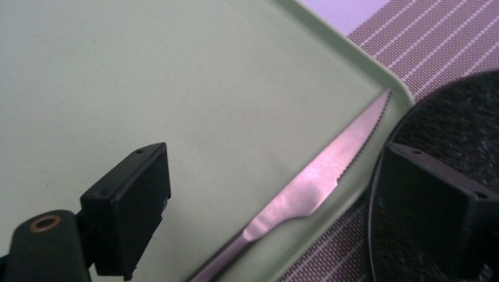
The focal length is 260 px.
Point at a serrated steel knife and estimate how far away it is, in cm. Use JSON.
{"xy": [318, 176], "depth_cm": 15.2}
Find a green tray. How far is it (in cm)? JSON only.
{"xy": [146, 71], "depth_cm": 18.4}
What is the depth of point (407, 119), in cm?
14.1
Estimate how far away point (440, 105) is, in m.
0.14
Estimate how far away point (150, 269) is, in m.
0.14
